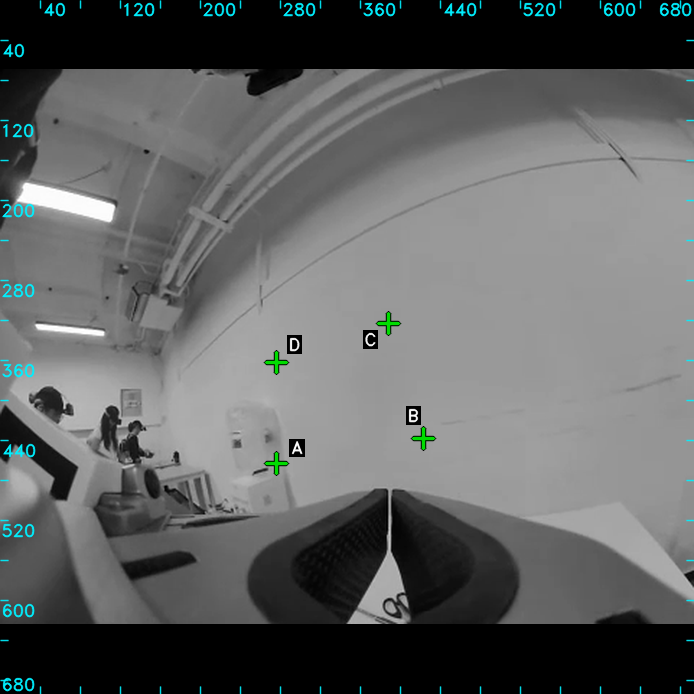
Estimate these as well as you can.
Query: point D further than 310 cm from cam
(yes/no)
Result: no
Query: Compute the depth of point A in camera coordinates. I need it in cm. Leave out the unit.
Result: 139
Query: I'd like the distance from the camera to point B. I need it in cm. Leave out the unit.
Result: 83
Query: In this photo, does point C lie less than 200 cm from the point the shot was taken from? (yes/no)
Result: yes
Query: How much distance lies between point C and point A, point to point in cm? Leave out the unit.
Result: 122
